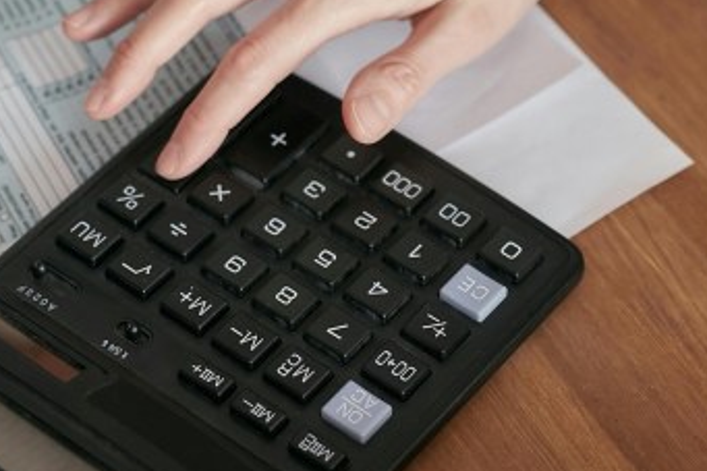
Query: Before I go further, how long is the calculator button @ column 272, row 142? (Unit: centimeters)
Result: 3.6 cm
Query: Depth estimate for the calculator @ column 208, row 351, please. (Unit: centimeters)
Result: 90.3 cm
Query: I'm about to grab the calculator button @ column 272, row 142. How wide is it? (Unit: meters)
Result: 0.020 m
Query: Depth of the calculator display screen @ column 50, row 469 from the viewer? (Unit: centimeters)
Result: 87.3 cm
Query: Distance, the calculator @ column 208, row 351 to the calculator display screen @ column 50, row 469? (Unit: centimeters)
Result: 7.1 cm
